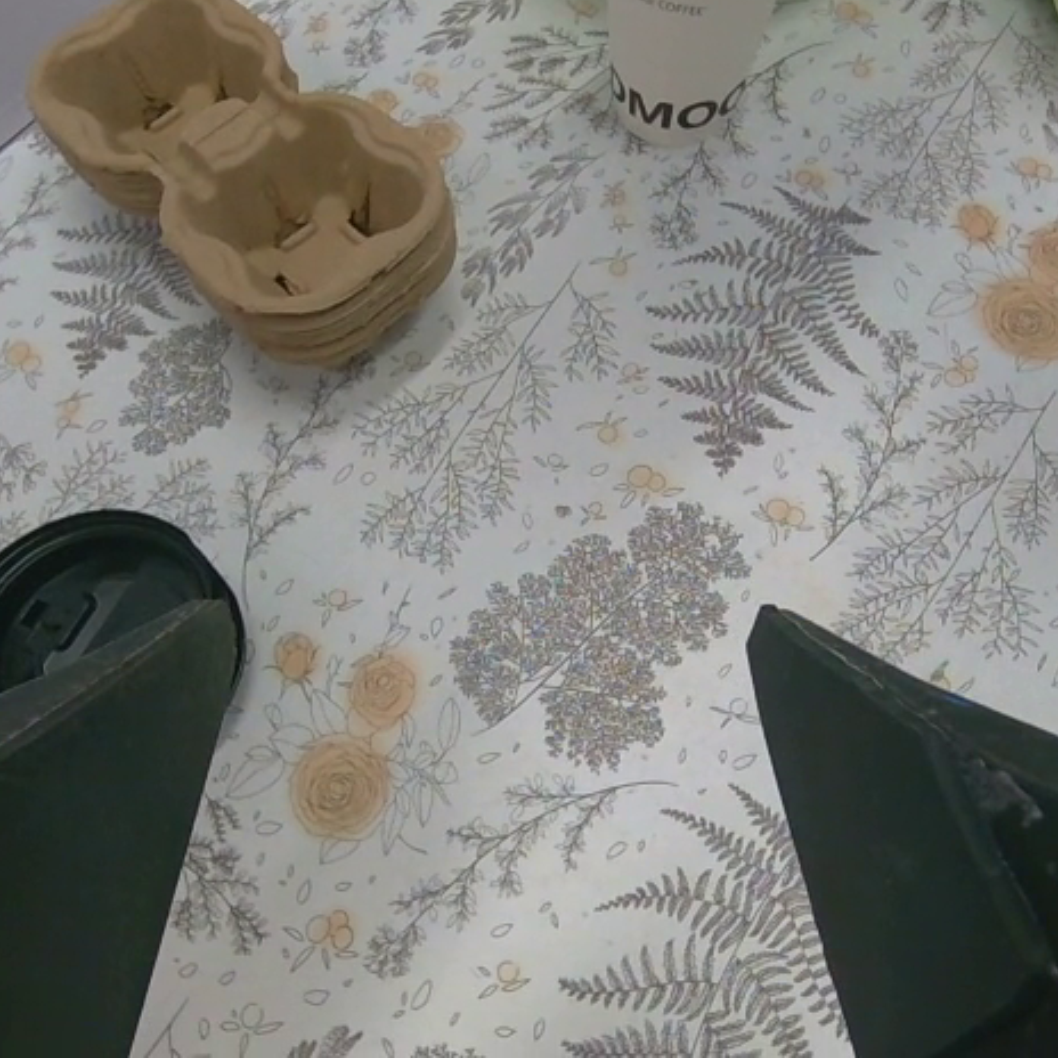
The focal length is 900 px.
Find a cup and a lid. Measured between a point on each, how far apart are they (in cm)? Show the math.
Cup: at (687, 21), depth: about 36.4 cm
Lid: at (90, 578), depth: about 34.7 cm
Offset across the image: about 32.8 cm
Depth offset = 36.4 - 34.7 = 1.7 cm
Distance = sqrt(offset across the image^2 + depth offset^2) = sqrt(32.8^2 + 1.7^2) = 32.8 cm
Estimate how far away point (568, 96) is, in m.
0.466
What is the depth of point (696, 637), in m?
0.363
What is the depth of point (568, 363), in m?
0.410
